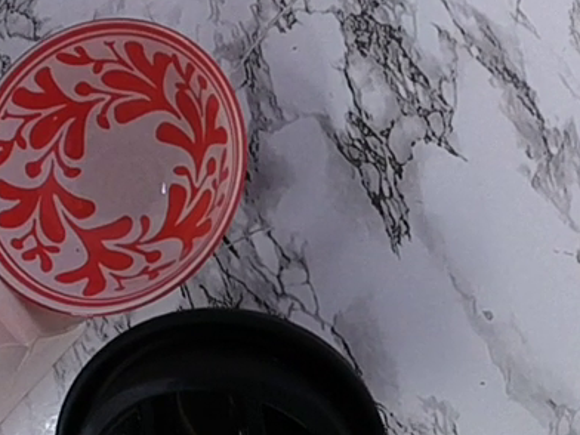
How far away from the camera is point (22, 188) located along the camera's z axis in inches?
8.00

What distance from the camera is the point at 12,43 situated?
24.4 centimetres

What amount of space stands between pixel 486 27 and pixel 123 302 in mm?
225

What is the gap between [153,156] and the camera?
223mm

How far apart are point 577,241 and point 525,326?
2.10 inches

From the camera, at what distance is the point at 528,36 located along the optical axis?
25.0 centimetres

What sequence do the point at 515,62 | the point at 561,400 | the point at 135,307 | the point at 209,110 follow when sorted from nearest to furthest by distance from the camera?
the point at 135,307, the point at 209,110, the point at 561,400, the point at 515,62

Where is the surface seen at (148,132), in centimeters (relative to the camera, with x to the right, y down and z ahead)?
(-6.3, -3.9, 22.2)

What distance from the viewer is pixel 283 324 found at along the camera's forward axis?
120mm

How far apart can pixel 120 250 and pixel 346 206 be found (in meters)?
0.104

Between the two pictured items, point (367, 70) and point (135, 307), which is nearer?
point (135, 307)

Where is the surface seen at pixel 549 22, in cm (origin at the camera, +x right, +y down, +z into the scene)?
(14.7, -11.4, 25.2)

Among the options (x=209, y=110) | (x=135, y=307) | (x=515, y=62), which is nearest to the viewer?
(x=135, y=307)

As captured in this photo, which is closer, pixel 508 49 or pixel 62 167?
pixel 62 167

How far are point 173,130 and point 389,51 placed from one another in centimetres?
11.4

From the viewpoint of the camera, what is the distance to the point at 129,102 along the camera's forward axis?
21.8 cm

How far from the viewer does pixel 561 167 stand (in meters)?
0.242

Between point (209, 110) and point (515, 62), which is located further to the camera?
point (515, 62)

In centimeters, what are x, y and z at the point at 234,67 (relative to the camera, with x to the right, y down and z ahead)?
(-2.7, -7.4, 24.4)

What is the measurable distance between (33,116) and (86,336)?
0.106 m

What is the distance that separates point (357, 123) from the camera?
9.51 inches

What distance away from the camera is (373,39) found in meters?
0.247

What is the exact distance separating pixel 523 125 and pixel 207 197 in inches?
6.43
